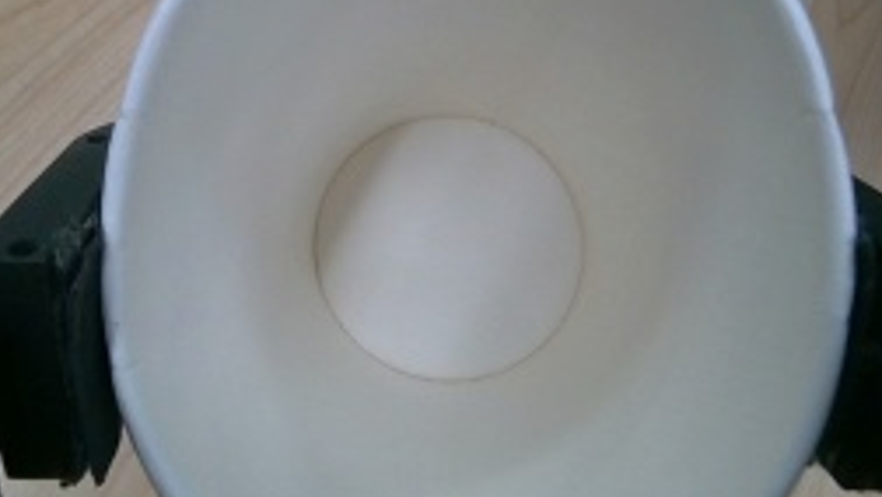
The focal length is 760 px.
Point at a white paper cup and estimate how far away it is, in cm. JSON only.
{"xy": [481, 215], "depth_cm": 13.6}
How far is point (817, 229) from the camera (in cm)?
7.4
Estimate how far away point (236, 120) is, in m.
0.093
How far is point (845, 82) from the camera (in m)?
0.256
